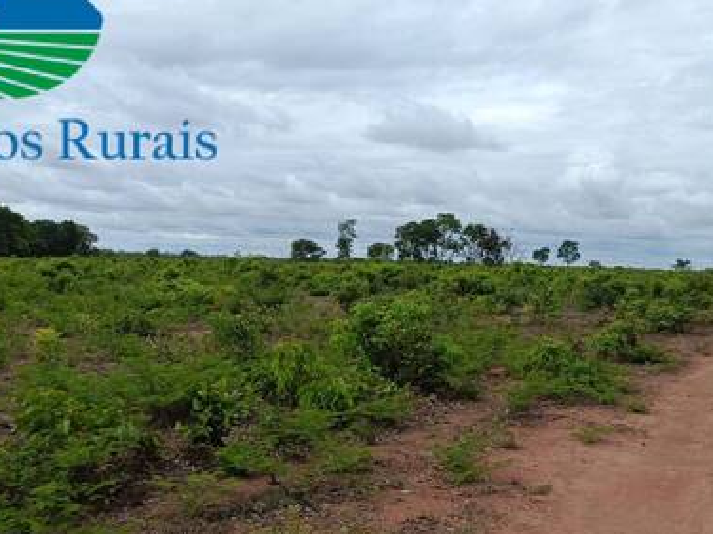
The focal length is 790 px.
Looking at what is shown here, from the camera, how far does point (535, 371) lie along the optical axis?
10210mm

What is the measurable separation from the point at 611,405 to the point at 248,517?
5584 mm

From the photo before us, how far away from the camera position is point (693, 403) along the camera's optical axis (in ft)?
32.1

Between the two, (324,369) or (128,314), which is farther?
(128,314)

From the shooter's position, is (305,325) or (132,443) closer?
(132,443)

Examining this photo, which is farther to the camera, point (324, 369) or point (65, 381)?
point (324, 369)

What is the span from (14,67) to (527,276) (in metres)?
19.1

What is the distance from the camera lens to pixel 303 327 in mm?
13337

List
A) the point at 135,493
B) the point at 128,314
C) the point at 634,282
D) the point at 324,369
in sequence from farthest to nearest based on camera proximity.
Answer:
the point at 634,282, the point at 128,314, the point at 324,369, the point at 135,493

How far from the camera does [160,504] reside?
555 cm

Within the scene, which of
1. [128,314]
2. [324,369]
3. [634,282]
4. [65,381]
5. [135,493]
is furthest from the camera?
[634,282]

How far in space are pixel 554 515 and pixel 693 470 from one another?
6.44 ft

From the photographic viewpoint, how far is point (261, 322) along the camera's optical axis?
41.6 feet

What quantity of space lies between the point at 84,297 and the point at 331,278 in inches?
357

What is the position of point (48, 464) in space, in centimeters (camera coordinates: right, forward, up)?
(-211, 550, -137)

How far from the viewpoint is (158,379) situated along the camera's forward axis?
23.6ft

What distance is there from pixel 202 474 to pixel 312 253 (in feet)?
161

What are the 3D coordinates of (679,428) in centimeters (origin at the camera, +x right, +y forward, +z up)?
(354, 840, -177)

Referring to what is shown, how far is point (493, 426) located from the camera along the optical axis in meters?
8.17

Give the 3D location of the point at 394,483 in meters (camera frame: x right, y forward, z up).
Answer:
(0.30, 6.20, -1.73)

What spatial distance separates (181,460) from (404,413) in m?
2.67

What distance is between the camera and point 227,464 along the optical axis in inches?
236

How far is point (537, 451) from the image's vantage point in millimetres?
7334
